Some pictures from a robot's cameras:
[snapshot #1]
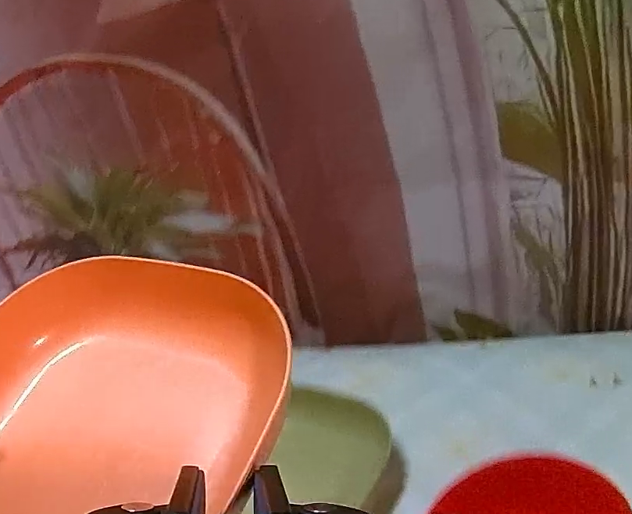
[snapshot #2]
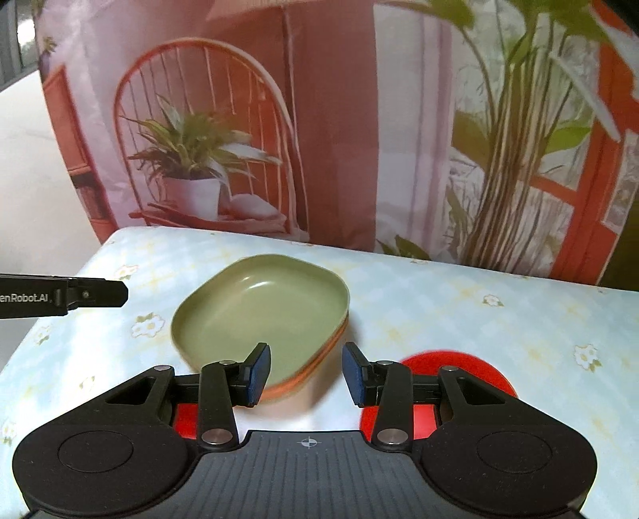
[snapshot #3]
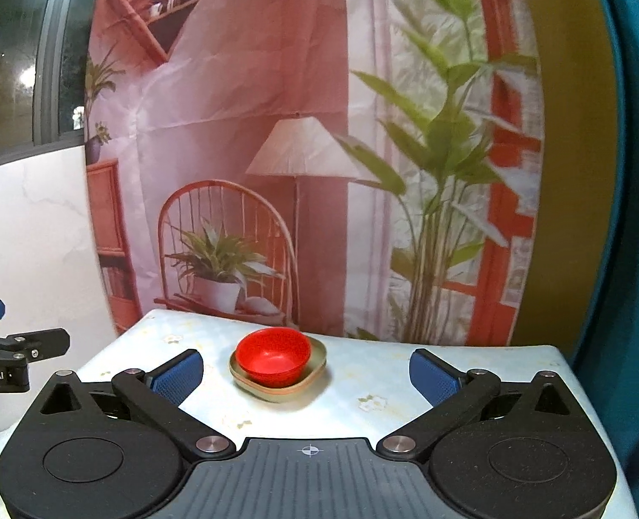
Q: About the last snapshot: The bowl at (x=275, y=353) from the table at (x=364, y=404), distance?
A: about 17.4 cm
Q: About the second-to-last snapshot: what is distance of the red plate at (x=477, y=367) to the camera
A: about 19.0 cm
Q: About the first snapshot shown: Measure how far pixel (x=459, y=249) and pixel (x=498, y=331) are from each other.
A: about 9.7 cm
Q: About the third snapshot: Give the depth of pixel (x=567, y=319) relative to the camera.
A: about 59.8 cm
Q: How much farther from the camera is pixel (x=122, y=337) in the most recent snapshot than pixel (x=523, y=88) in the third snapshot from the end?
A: 18.2 cm
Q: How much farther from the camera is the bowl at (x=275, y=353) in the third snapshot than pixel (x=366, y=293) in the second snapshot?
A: 19.5 cm
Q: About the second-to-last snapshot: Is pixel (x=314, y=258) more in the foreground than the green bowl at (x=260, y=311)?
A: no
